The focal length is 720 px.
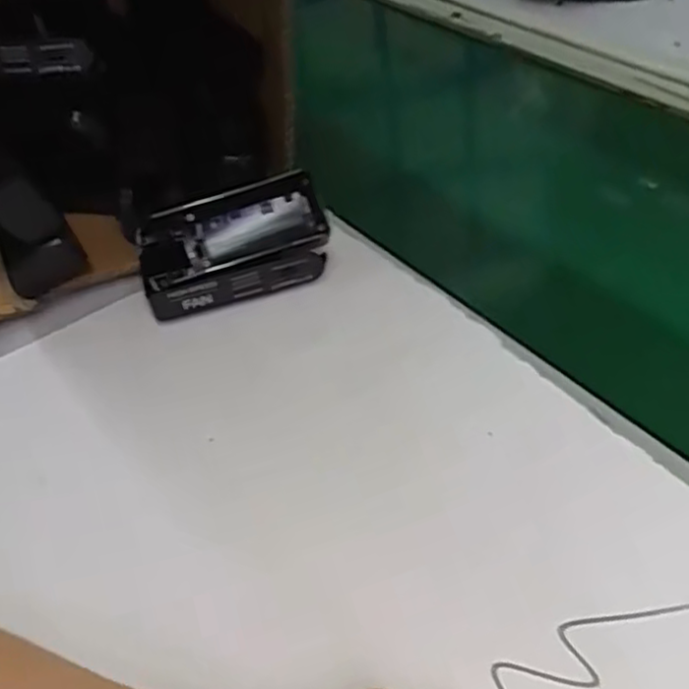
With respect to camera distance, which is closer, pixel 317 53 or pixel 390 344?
pixel 390 344

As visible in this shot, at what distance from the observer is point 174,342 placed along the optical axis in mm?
448

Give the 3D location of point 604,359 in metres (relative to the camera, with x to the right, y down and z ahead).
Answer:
(0.160, 0.009, 0.443)

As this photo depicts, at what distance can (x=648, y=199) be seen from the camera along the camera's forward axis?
509 millimetres

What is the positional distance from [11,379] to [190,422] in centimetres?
10.7

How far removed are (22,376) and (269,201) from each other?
0.587ft

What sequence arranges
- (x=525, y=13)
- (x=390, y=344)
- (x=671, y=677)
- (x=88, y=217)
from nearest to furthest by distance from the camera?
(x=671, y=677), (x=390, y=344), (x=88, y=217), (x=525, y=13)

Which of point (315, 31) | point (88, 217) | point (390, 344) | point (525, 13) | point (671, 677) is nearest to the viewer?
point (671, 677)

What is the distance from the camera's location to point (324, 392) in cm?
44.4

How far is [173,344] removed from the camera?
17.63 inches

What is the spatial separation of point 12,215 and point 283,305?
0.162 m

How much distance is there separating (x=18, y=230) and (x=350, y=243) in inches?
7.71

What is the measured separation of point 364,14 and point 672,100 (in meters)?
0.423

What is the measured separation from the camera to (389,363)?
420 millimetres

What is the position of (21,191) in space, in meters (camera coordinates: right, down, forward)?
(-0.176, -0.083, 0.390)

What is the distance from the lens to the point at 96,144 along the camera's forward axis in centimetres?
49.8

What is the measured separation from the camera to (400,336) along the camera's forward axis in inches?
16.56

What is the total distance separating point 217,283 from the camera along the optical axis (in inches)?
16.60

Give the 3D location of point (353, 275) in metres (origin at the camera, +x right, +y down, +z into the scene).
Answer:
(0.006, -0.043, 0.445)

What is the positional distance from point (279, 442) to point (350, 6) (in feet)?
2.056

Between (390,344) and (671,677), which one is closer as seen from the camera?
(671,677)

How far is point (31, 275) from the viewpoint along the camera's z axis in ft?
1.429

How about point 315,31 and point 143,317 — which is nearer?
point 143,317
